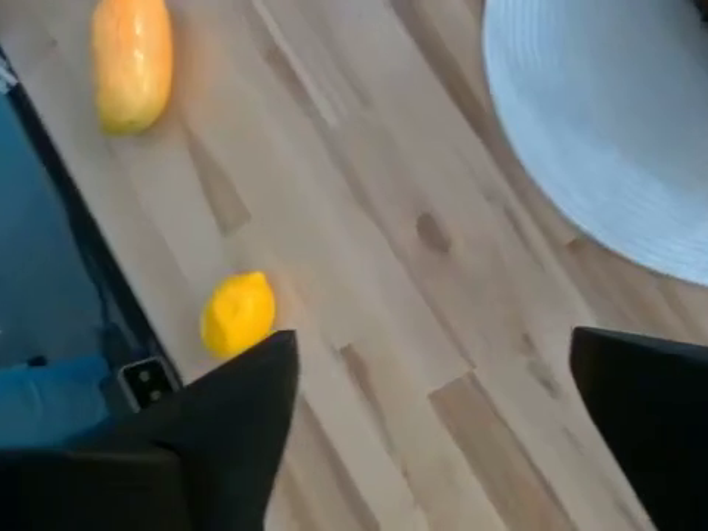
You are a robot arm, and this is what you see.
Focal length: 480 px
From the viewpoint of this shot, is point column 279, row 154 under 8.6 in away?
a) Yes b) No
b

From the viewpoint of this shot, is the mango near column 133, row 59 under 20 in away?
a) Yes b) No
a

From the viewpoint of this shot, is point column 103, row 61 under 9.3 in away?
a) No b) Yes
a

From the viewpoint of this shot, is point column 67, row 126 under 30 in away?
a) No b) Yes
b

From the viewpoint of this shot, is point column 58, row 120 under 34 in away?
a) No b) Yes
b

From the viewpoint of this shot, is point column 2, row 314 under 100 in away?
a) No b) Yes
b

